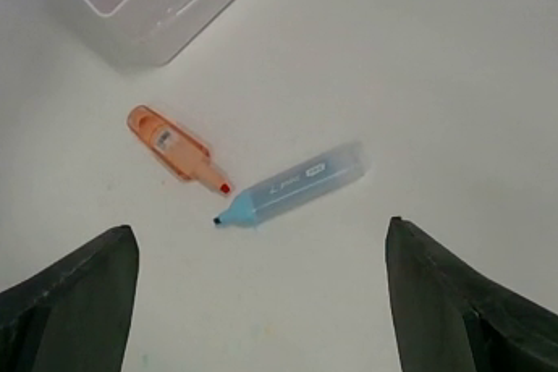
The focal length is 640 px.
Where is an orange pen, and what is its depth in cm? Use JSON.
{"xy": [185, 154], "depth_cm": 44.0}
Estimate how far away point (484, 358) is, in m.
0.08
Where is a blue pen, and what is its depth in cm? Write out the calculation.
Position in the image: (335, 167)
Endpoints: (216, 222), (363, 156)
Span in the image = √((363 - 216)² + (222 - 156)²) = 161 px
Real span ≈ 10.2 cm
Depth = focal length × real span / span in the image = 640 × 10.2 / 161 = 40.5 cm
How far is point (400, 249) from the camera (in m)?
0.13
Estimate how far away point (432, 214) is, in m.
0.36
